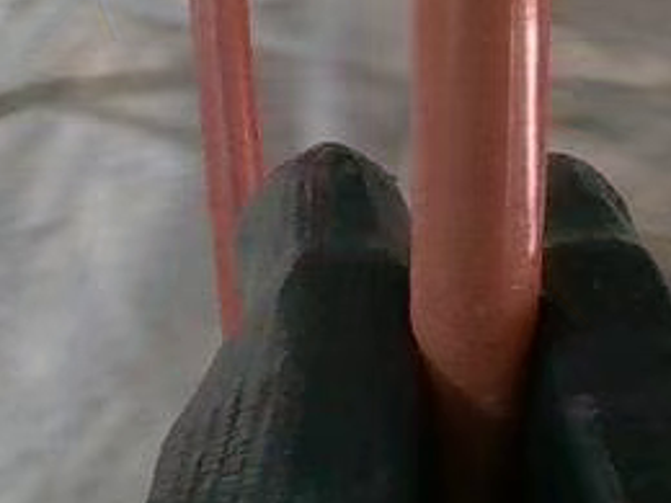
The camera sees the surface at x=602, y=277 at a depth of 0.070 m.
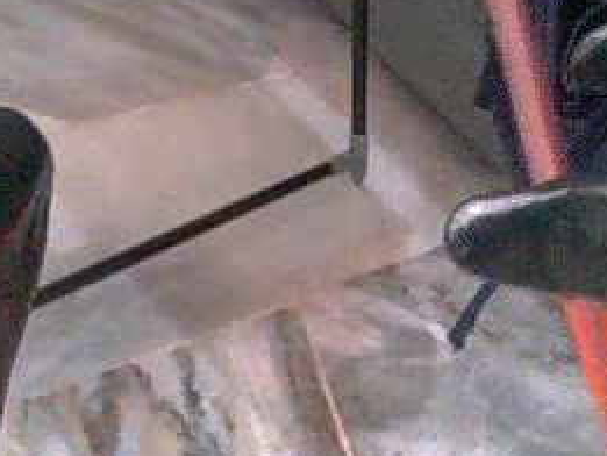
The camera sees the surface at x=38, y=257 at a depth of 0.103 m.
